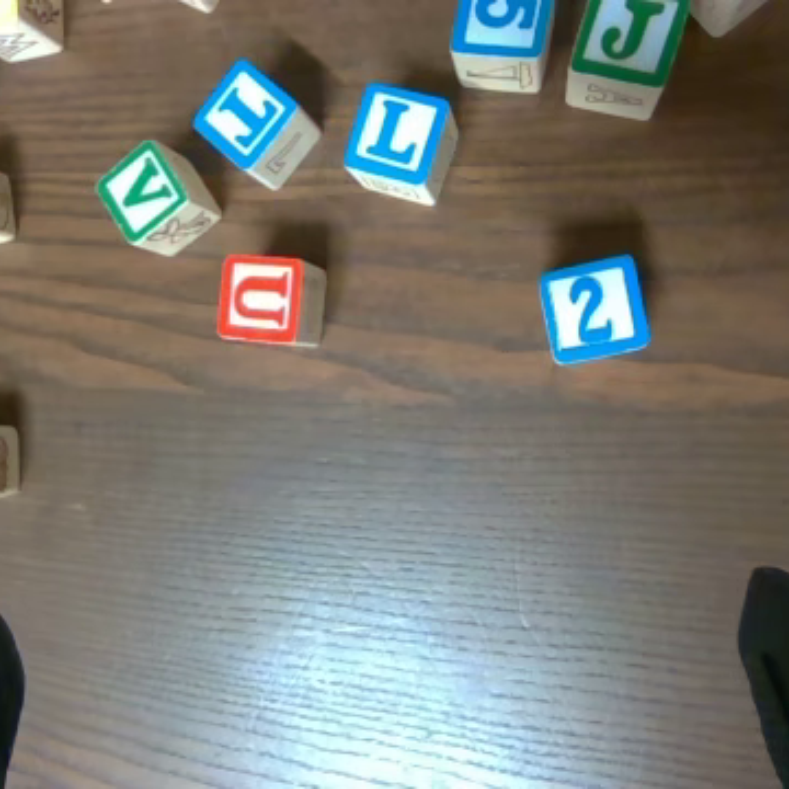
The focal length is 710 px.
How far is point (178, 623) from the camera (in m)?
0.298
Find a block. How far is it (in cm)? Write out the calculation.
Pixel: (257, 123)
Edges: (216, 92), (301, 161)
Apparent size = sqrt((301 - 216)**2 + (161 - 92)**2) = 109 px
Actual size ~ 3.9 cm
Distance = focal length * actual size / apparent size = 710 * 3.9 / 109 = 25.4 cm
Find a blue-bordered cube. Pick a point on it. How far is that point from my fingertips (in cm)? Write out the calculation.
Where the fingertips would meet: pixel (352, 652), depth ~ 9.5 cm
Blue-bordered cube: pixel (592, 299), depth ~ 22.5 cm
Forward = object depth - fingertip depth = 22.5 - 9.5 = 13.0 cm
Right of the fingertips ~ 7.6 cm
Down from the fingertips ~ -6.4 cm
Total distance = sqrt(forward**2 + right**2 + down**2) = sqrt(13.0**2 + 7.6**2 + (-6.4)**2) = 16.4 cm
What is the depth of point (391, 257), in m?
0.272
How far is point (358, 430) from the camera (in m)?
0.276
